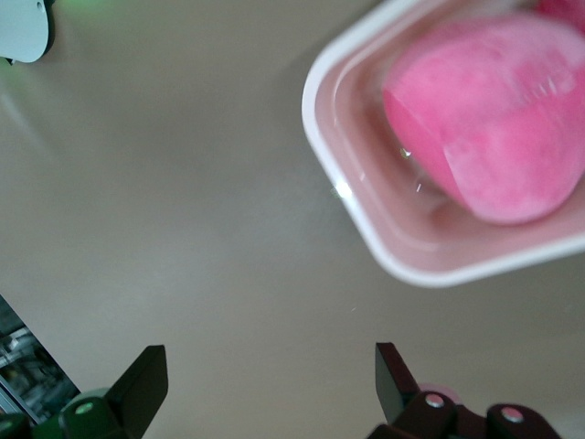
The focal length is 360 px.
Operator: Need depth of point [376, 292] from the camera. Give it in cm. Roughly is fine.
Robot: Maybe 53 centimetres.
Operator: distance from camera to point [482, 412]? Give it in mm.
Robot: That's 542 millimetres.
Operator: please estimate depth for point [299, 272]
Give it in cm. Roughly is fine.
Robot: I'd say 56 centimetres.
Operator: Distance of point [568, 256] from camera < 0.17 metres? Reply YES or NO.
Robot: NO.
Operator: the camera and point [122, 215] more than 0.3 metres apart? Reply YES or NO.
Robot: YES.
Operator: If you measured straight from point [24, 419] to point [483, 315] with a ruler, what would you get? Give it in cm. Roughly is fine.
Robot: It comes to 51 centimetres.
